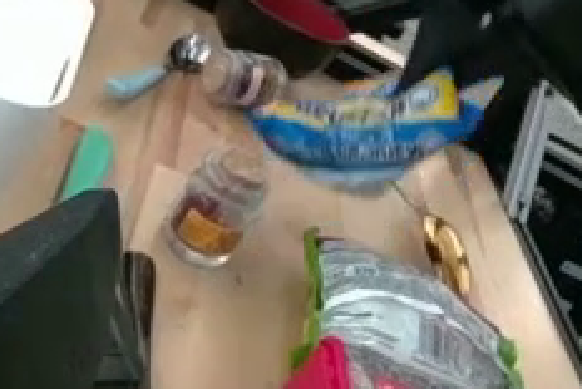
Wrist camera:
Q1. Is the small spice bottle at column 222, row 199 narrower than 2 cm or not? Answer in JSON.
A1. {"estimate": false}

Q2. which way does the packet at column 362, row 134 move in the image to get to the small spice bottle, up or down? Answer in JSON.
A2. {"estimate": "down"}

Q3. The small spice bottle is the destination. Which way should the packet be pushed: left or right? Answer in JSON.
A3. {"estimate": "left"}

